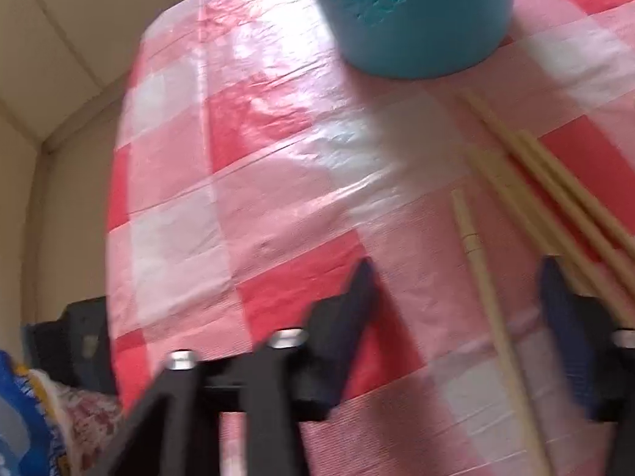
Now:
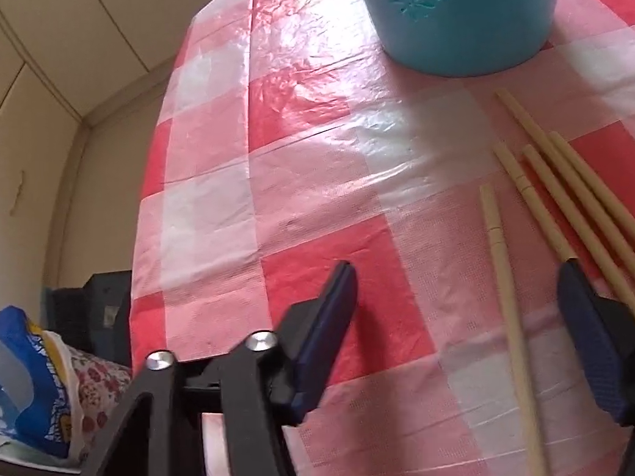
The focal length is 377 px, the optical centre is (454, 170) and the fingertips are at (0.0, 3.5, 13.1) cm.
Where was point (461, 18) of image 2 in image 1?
[419, 21]
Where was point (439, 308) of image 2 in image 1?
[423, 320]
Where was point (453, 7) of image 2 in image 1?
[412, 9]
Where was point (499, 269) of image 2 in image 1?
[479, 275]
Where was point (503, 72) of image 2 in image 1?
[464, 71]
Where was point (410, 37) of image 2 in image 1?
[368, 42]
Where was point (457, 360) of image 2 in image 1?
[447, 370]
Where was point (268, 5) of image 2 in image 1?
[219, 16]
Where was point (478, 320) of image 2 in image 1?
[463, 329]
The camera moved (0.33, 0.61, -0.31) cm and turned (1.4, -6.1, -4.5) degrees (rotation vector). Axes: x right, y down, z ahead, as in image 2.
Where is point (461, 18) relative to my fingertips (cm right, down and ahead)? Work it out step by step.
Match in image 1: (419, 21)
Lens distortion: small
Corrected for the turn = (419, 21) rotated by (-1.4, 6.1, 4.5) degrees = (471, 31)
Shift in y = 31 - 18 = 13 px
Pixels from centre = 31 - 170 = -139 px
Depth = (focal length * move down - pixels from centre * move ahead) / shift = (377 * 0.61 - (-139) * (-0.31)) / 13 = (229.97 - 43.09) / 13 = 186.88 / 13 = 14.4 cm
Right of the camera ≈ 0.3 cm
Down from the camera ≈ -6.2 cm
Offset = (right, down, depth) - fingertips = (0.3, -6.2, 14.4) - (0.0, 3.5, 13.1) = (0.3, -9.7, 1.3) cm
Would closing now pinch that exact spot? no
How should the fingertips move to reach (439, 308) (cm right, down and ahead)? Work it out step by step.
Match in image 1: (423, 320)
Lens distortion: too large to triangulate
Depth ≈ 12.1 cm
Right of the camera ≈ -0.5 cm
Down from the camera ≈ 4.6 cm
Offset = (right, down, depth) - fingertips = (-0.5, 4.6, 12.1) - (0.0, 3.5, 13.1) = (-0.5, 1.1, -1.0) cm
Would closing now pinch that exact spot? yes
